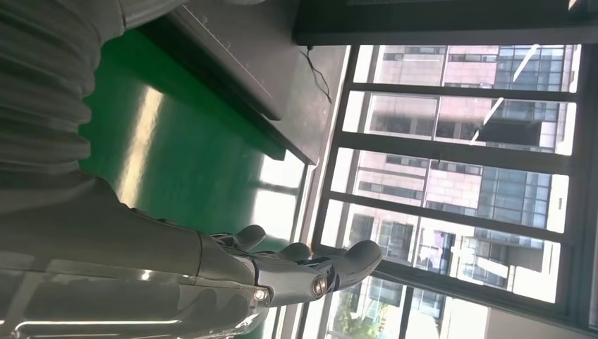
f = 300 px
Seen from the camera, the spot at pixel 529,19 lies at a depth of 19 inches.
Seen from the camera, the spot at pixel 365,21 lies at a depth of 22 inches.
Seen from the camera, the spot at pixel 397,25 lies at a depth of 22 inches.
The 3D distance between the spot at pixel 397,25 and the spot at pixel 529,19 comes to 8 inches.
